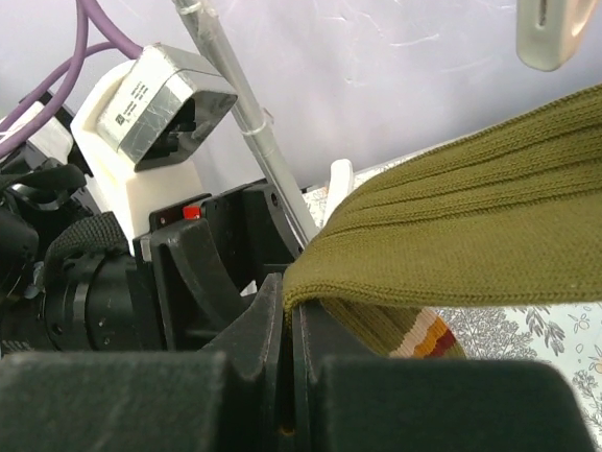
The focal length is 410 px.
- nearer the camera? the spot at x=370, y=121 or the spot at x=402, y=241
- the spot at x=402, y=241
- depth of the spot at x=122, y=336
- about 6.9 inches
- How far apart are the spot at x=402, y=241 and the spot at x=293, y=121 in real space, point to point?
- about 19.7 inches
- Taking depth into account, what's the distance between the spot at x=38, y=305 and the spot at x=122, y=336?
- about 1.7 inches
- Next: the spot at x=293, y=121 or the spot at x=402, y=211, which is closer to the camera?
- the spot at x=402, y=211
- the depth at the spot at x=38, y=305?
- about 7.2 inches
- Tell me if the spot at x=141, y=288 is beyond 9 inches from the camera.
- no
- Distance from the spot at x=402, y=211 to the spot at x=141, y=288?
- about 4.0 inches
